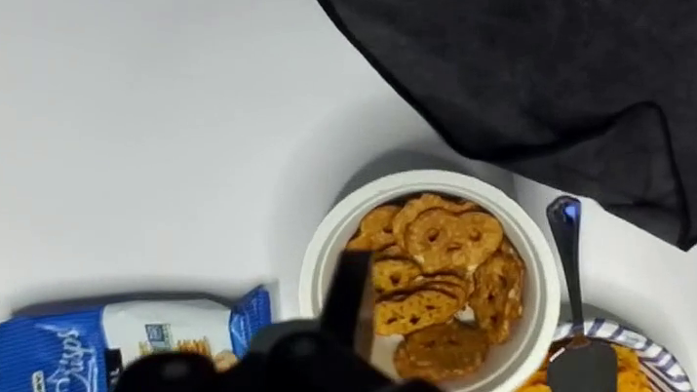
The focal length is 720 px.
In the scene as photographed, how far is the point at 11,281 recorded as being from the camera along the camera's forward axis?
51.4 centimetres

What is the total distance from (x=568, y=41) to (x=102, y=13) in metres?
0.293

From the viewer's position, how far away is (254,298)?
0.483 meters

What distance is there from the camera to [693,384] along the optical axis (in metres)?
0.472

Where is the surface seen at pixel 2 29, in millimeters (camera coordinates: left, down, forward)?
(217, -105, 479)

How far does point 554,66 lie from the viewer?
1.441ft

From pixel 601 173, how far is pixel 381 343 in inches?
7.02

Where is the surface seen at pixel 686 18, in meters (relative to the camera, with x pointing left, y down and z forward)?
(-0.209, -0.110, 0.423)

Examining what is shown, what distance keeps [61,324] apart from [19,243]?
2.67 inches

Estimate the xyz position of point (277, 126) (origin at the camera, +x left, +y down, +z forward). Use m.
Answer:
(0.045, -0.045, 0.469)

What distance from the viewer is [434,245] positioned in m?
0.434

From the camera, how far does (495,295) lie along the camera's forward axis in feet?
1.430

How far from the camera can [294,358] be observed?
0.113 metres

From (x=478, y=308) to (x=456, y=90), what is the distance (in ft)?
0.455

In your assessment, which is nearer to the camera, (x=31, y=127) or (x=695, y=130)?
(x=695, y=130)

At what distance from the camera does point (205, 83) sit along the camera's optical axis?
18.48 inches

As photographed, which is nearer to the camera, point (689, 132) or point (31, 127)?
point (689, 132)

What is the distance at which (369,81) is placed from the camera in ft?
1.497

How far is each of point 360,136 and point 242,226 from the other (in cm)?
10.0

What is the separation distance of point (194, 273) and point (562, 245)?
0.247m
